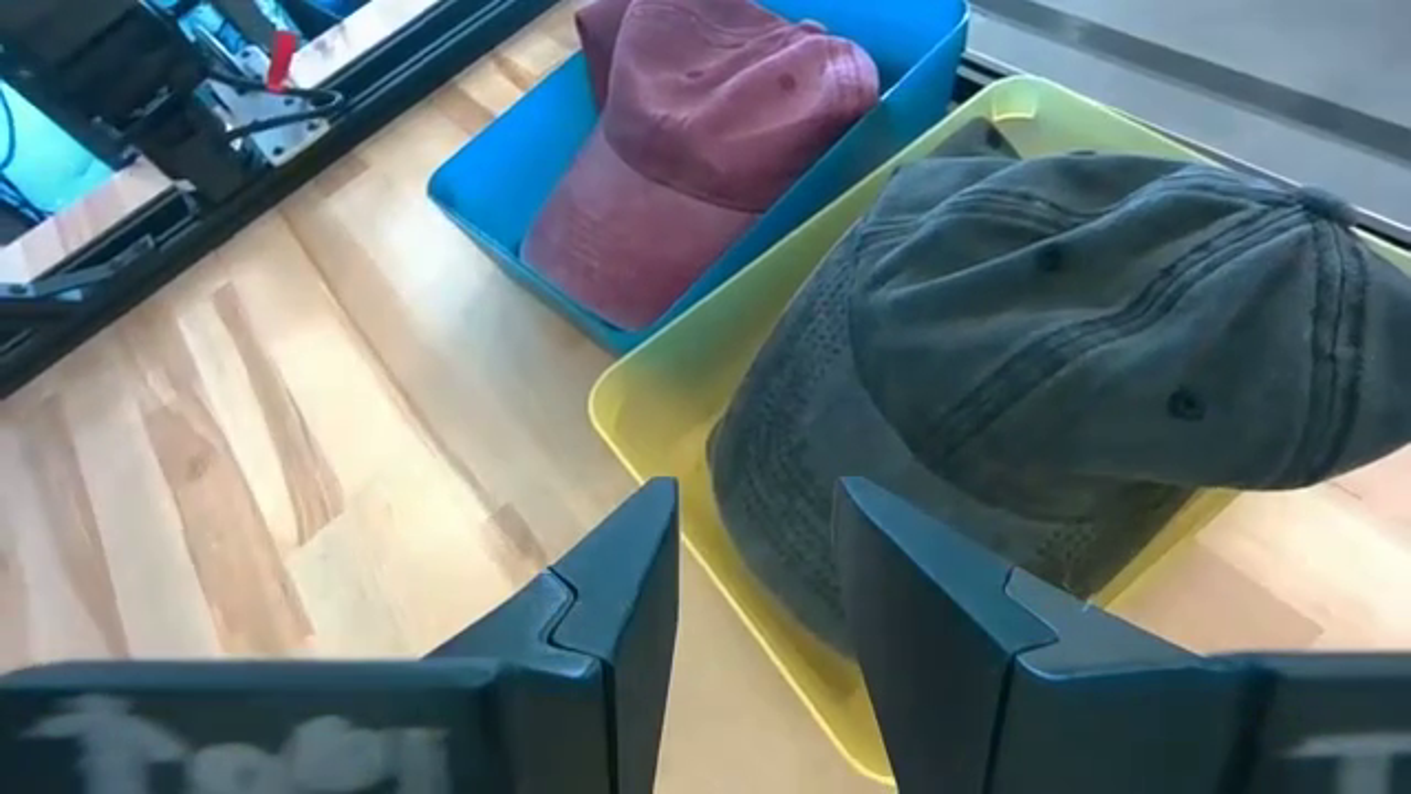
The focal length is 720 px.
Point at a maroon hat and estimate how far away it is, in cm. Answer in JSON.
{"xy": [733, 89], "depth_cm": 33.1}
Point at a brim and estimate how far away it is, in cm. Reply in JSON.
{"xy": [625, 241], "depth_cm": 35.4}
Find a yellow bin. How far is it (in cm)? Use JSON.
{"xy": [658, 400], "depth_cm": 31.2}
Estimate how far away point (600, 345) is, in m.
0.369
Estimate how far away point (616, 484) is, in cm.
34.4
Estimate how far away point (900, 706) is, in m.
0.082
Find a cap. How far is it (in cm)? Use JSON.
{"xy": [1090, 334], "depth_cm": 20.3}
